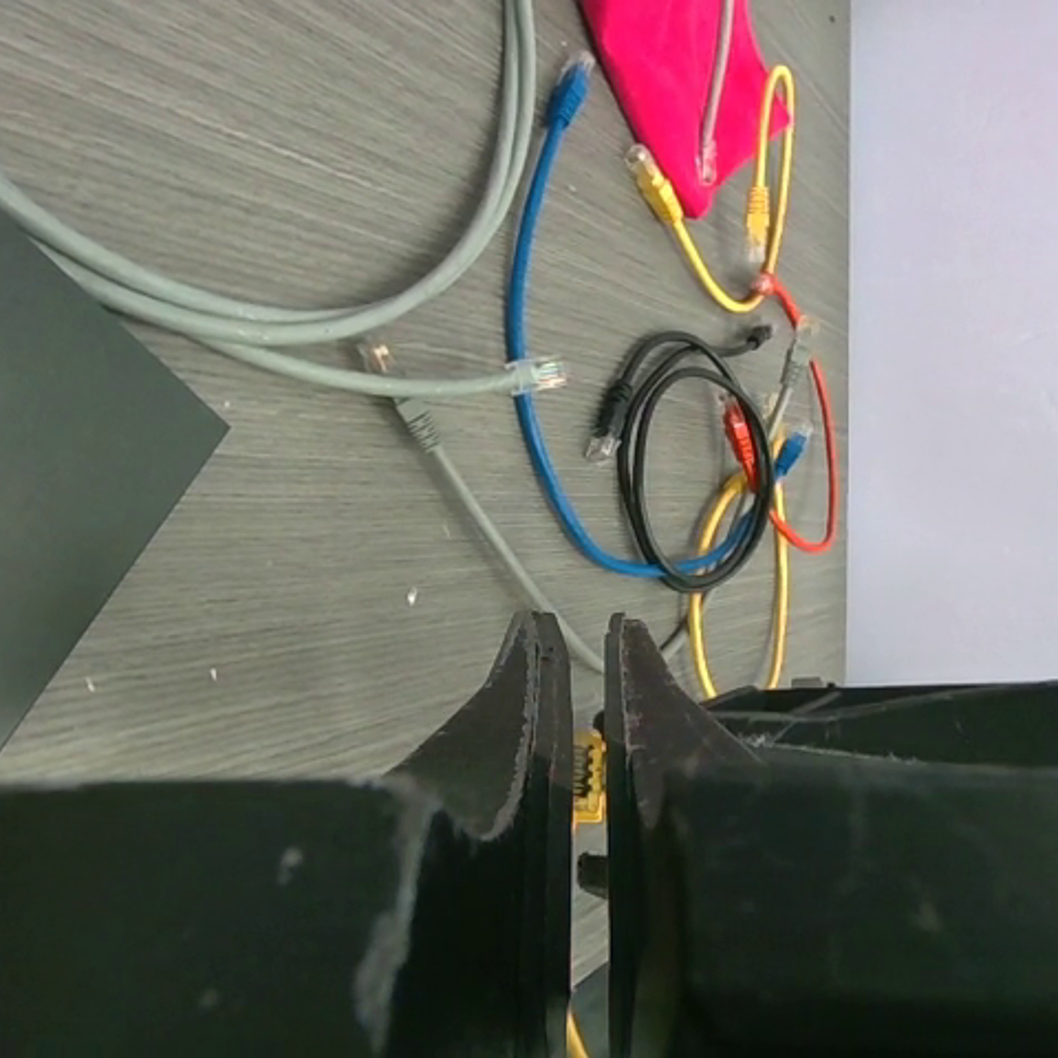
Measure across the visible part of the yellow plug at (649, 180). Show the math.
True size ≈ 4.7 cm
Opposite edges: (630, 151), (680, 226)
Size in pixels = sqrt((680 - 630)^2 + (226 - 151)^2) = 90 px
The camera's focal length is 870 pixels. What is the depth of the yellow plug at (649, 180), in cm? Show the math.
Distance = focal length * true size / size in pixels = 870 * 4.7 / 90 = 45.4 cm
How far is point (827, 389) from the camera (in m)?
0.702
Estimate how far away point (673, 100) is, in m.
0.435
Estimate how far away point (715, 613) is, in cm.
52.4
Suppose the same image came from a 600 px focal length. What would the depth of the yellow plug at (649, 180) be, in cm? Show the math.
Distance = focal length * true size / size in pixels = 600 * 4.7 / 90 = 31.3 cm
